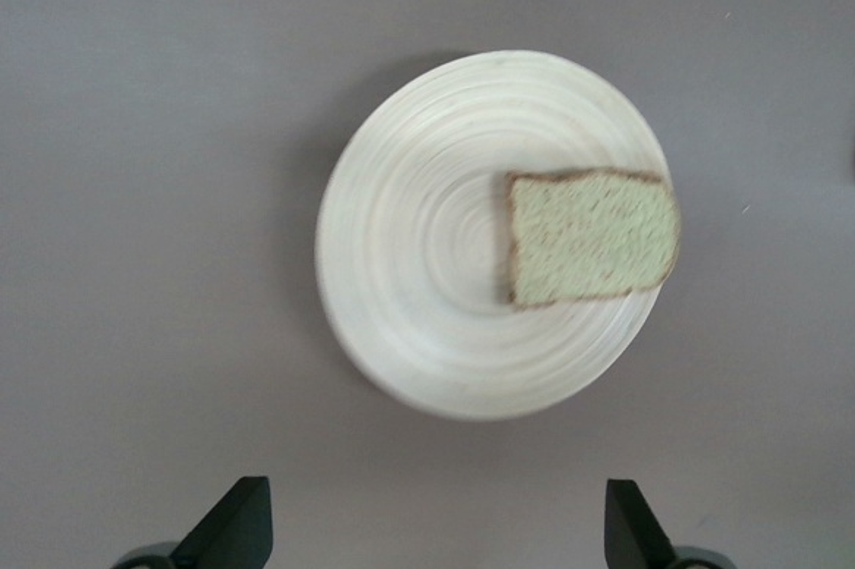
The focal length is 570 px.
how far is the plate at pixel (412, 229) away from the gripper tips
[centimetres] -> 32.2
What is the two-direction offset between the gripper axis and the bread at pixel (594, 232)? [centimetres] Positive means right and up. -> 11.2, 9.0
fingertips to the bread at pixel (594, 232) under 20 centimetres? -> No.
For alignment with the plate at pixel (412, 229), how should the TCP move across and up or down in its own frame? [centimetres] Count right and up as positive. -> -4.0, 9.1
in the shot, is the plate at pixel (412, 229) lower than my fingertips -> No.
